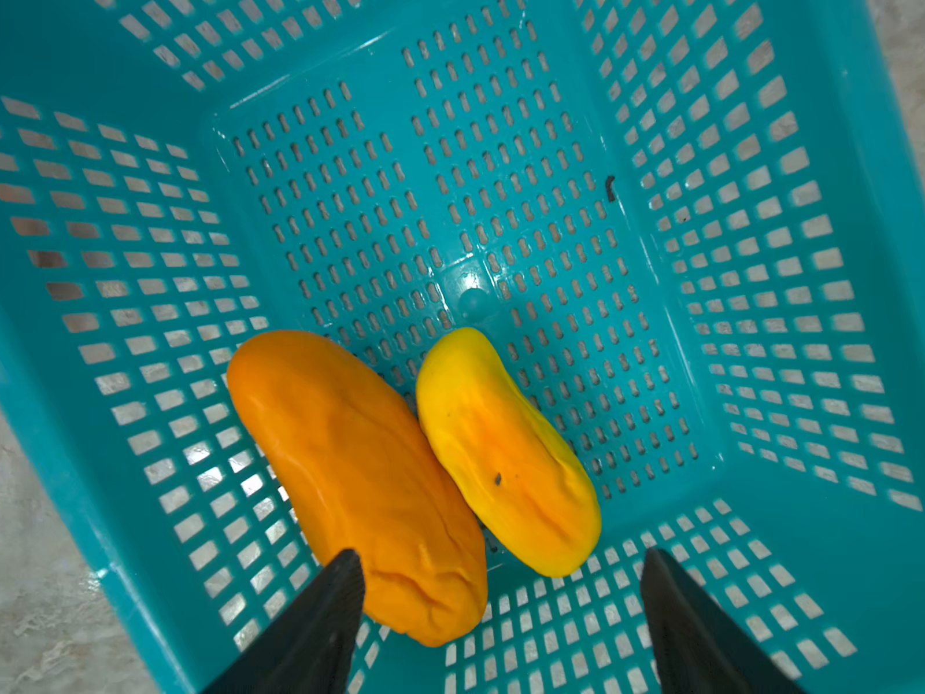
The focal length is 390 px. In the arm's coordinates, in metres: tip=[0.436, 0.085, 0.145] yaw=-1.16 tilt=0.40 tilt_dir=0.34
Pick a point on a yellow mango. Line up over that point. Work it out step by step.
Yellow mango: at (504, 458)
Where the gripper would land: (504, 454)
Gap right in the picture ≈ 0.001 m
Gap up in the picture ≈ -0.001 m
Picture right, in the arm's axes = (cos(yaw), sin(yaw)) = (cos(-1.16), sin(-1.16)) = (0.399, -0.917)
Picture up, in the arm's axes = (-sin(yaw), cos(yaw)) = (0.917, 0.399)
Move = gap right × picture right + gap up × picture up = 0.001 × (0.399, -0.917) + (-0.001) × (0.917, 0.399) = (-0.001, -0.001) m
Target = tip + move = (0.436, 0.085) + (-0.001, -0.001) = (0.435, 0.084) m
Length of the move = √((-0.001)² + (-0.001)²) = 0.001 m
Lined up to begin with (within 0.02 m)? 0.001 < 0.02, so yes
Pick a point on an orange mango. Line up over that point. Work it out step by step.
Orange mango: at (363, 481)
Where the gripper would land: (504, 454)
Gap right in the picture ≈ -0.058 m
Gap up in the picture ≈ -0.004 m
Picture right, in the arm's axes = (cos(yaw), sin(yaw)) = (cos(-1.16), sin(-1.16)) = (0.399, -0.917)
Picture up, in the arm's axes = (-sin(yaw), cos(yaw)) = (0.917, 0.399)
Move = gap right × picture right + gap up × picture up = -0.058 × (0.399, -0.917) + (-0.004) × (0.917, 0.399) = (-0.027, 0.052) m
Target = tip + move = (0.436, 0.085) + (-0.027, 0.052) = (0.409, 0.137) m
Length of the move = √((-0.027)² + 0.052²) = 0.059 m
Lined up to begin with (within 0.02 m)? 0.059 ≥ 0.02, so no
